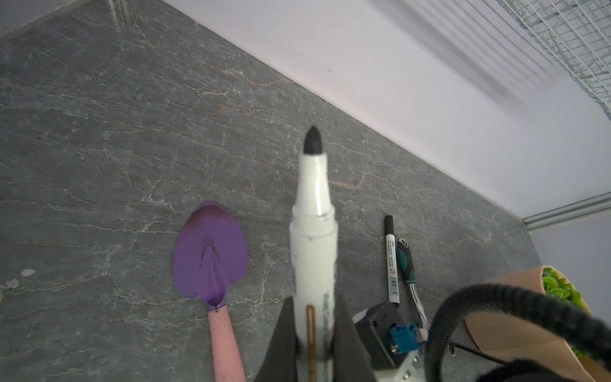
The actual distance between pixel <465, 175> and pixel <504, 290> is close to 64.9 centimetres.
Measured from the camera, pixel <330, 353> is 6.6 centimetres away.
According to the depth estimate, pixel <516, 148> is 51.8 centimetres from the camera.
